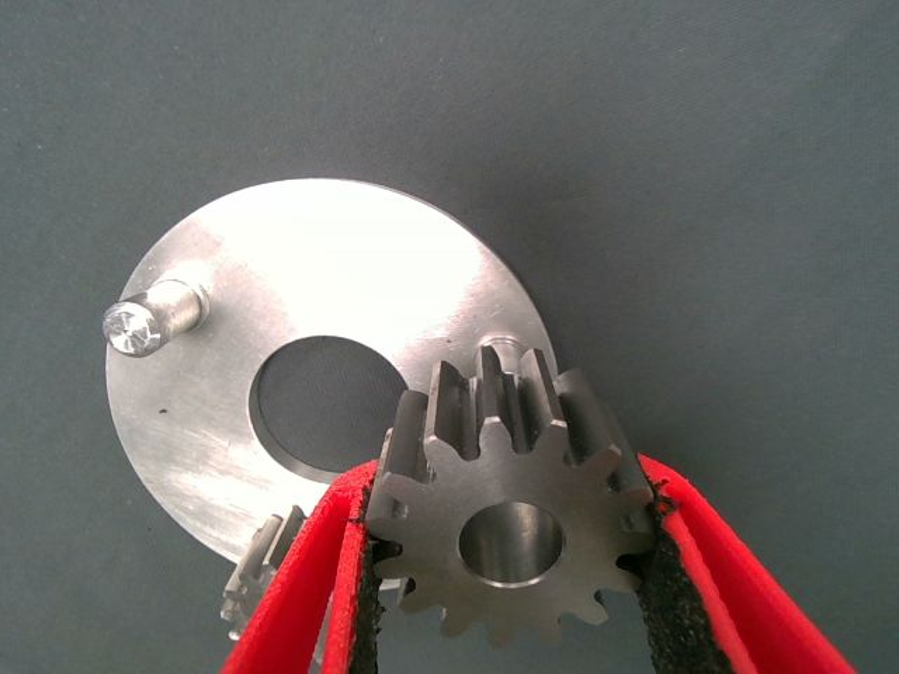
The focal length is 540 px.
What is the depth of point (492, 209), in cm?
14.2
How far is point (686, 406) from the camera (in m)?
0.16
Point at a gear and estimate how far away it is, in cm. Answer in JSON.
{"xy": [510, 494], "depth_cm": 7.4}
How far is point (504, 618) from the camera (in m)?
0.08
